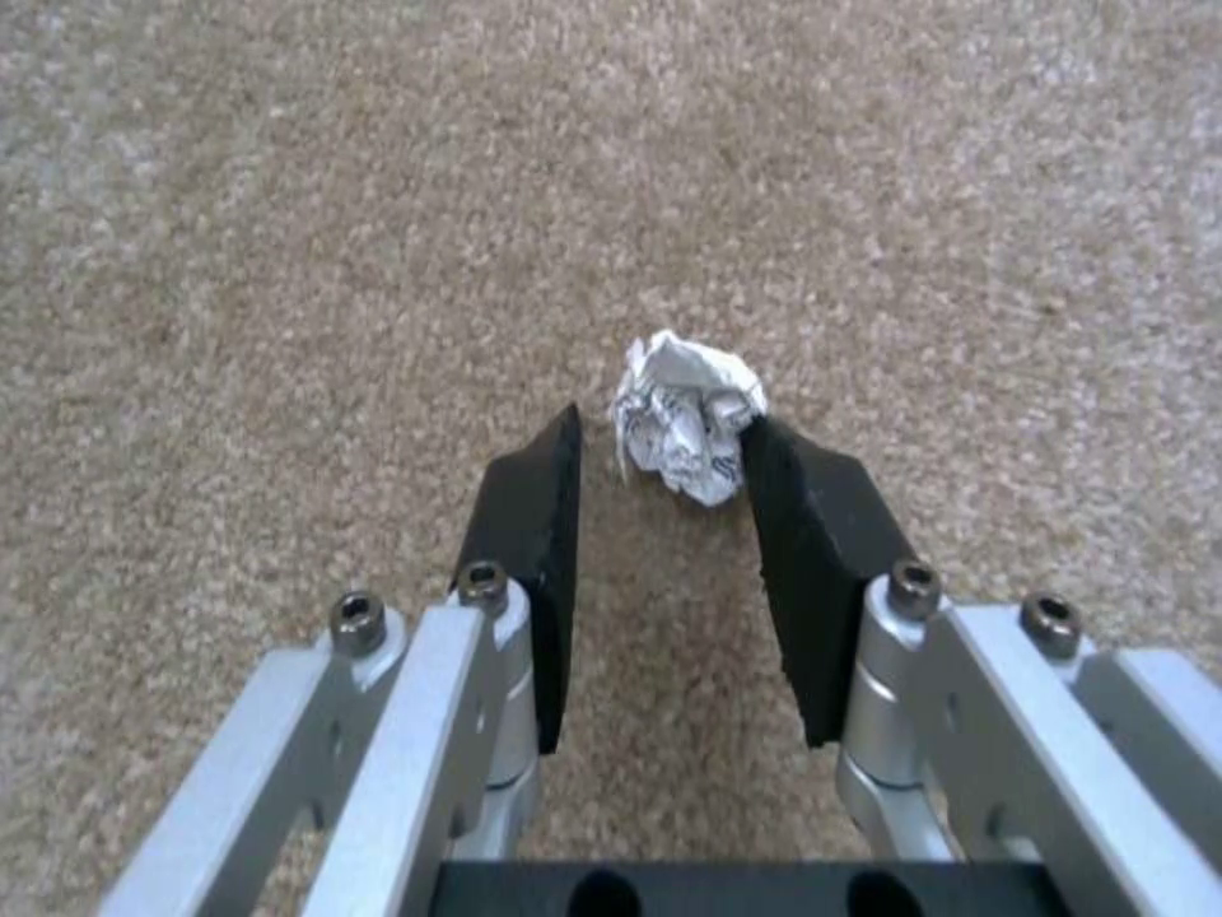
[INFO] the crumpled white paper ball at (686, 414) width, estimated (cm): 2.8
